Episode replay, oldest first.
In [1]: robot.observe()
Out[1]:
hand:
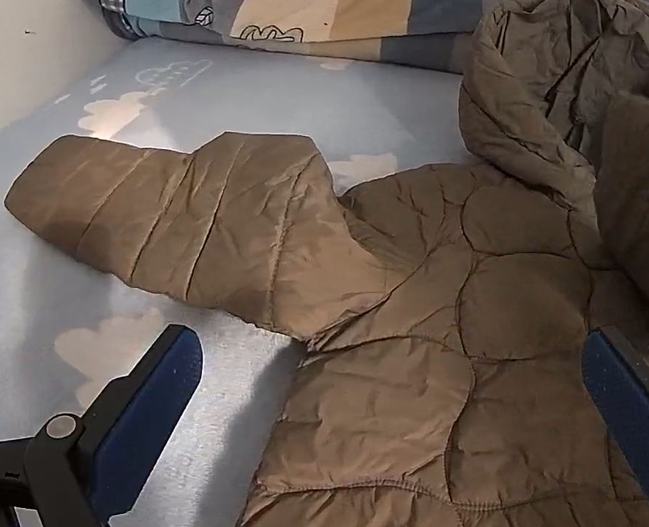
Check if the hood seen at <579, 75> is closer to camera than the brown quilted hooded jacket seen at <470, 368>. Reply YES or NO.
NO
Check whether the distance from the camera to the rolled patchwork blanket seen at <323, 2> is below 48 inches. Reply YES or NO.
YES
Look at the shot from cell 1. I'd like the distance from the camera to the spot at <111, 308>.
From where the picture was taken, the spot at <111, 308> is about 13.4 inches away.
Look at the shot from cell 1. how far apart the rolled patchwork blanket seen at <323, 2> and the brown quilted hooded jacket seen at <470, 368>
The rolled patchwork blanket seen at <323, 2> and the brown quilted hooded jacket seen at <470, 368> sit about 23.5 inches from each other.
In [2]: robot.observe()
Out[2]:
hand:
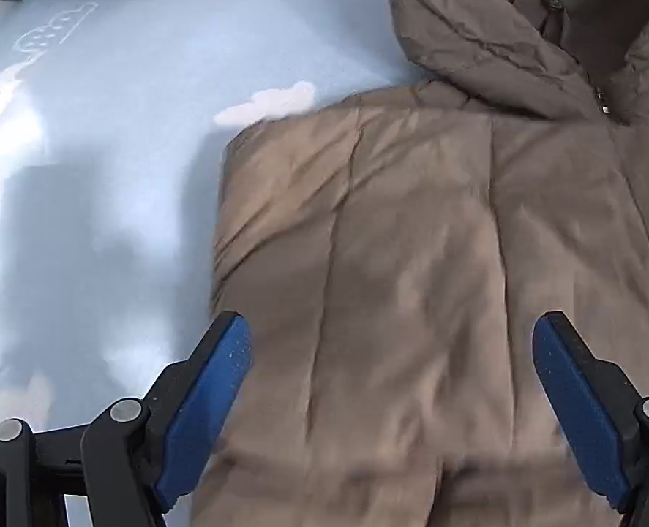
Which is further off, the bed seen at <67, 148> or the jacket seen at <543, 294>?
Of the bed seen at <67, 148> and the jacket seen at <543, 294>, the more remote from the camera is the bed.
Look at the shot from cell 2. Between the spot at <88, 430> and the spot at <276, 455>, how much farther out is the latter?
Measured from the camera, the spot at <276, 455> sits behind the spot at <88, 430> by 3.9 inches.
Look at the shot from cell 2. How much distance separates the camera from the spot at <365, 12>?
As far as I can tell, the spot at <365, 12> is 15.5 inches from the camera.
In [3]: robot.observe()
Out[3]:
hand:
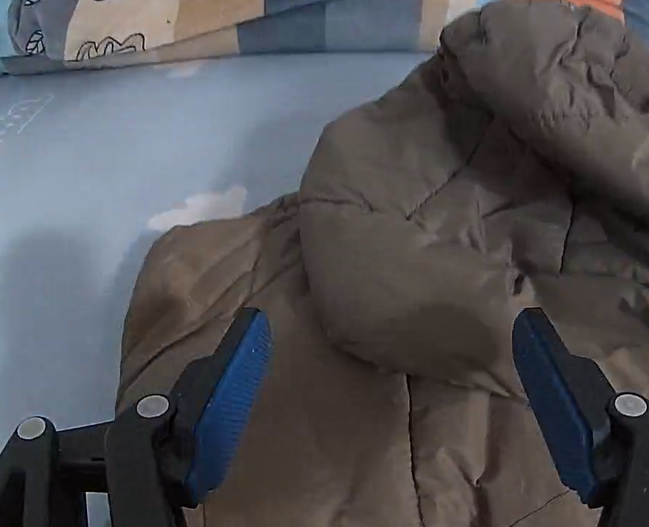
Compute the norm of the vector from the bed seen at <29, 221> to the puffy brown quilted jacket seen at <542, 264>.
As the crow flies, the bed seen at <29, 221> to the puffy brown quilted jacket seen at <542, 264> is 15.5 inches.
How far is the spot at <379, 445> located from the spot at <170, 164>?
Going straight from the spot at <379, 445> to the spot at <170, 164> covers 12.8 inches.
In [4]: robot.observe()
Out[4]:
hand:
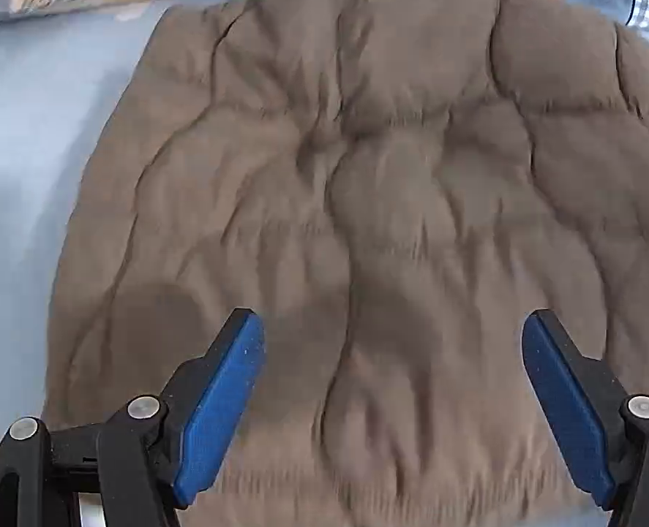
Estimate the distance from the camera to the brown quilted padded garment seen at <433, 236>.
The z-distance from the camera to the brown quilted padded garment seen at <433, 236> is 6.9 inches.
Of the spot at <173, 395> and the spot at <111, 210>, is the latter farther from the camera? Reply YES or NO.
YES
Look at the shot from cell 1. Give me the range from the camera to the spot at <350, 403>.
The photo places the spot at <350, 403> at a depth of 9.6 inches.
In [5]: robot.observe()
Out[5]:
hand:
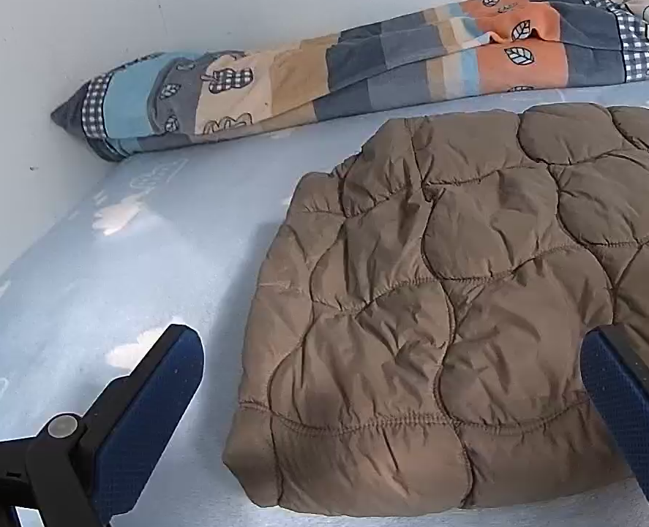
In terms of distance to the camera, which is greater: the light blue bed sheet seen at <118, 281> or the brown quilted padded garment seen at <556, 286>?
In terms of distance to the camera, between the light blue bed sheet seen at <118, 281> and the brown quilted padded garment seen at <556, 286> the larger belongs to the light blue bed sheet.
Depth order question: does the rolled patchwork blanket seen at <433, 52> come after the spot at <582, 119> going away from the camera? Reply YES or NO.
YES
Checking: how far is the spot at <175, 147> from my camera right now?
The spot at <175, 147> has a depth from the camera of 37.0 inches.
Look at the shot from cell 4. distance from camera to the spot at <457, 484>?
As far as I can tell, the spot at <457, 484> is 6.1 inches from the camera.
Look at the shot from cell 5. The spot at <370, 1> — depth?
From where the picture was taken, the spot at <370, 1> is about 42.8 inches away.
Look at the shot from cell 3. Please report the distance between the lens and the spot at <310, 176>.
The distance from the camera to the spot at <310, 176> comes out to 8.0 inches.
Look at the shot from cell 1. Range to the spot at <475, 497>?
The photo places the spot at <475, 497> at a depth of 8.0 inches.
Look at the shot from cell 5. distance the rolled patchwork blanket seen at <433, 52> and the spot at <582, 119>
The Euclidean distance from the rolled patchwork blanket seen at <433, 52> to the spot at <582, 119> measures 19.6 inches.
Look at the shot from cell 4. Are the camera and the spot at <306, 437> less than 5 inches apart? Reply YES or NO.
NO
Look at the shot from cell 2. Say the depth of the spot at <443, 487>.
In camera coordinates, the spot at <443, 487> has a depth of 6.4 inches.
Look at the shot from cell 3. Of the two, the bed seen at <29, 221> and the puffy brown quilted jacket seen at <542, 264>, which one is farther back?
Of the pair the bed seen at <29, 221> and the puffy brown quilted jacket seen at <542, 264>, the one farther out is the bed.
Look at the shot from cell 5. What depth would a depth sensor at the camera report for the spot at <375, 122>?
From the lens, the spot at <375, 122> is about 30.4 inches away.
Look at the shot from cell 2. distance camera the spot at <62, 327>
The range from the camera to the spot at <62, 327> is 10.0 inches.
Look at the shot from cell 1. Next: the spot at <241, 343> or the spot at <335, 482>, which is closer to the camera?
Of the spot at <241, 343> and the spot at <335, 482>, nearest the camera position is the spot at <335, 482>.
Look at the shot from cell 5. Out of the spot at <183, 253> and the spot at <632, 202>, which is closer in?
Between the spot at <632, 202> and the spot at <183, 253>, the nearer to the camera turns out to be the spot at <632, 202>.
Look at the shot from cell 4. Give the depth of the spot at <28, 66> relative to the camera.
The spot at <28, 66> is at a depth of 16.3 inches.
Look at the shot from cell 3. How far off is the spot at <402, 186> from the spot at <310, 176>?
Measured point to point, the spot at <310, 176> and the spot at <402, 186> are 1.8 inches apart.
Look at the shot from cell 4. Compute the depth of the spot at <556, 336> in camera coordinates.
The z-distance from the camera to the spot at <556, 336> is 3.7 inches.
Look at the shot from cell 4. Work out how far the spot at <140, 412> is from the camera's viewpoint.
The depth of the spot at <140, 412> is 3.1 inches.
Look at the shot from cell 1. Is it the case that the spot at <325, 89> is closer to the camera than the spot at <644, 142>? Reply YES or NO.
NO
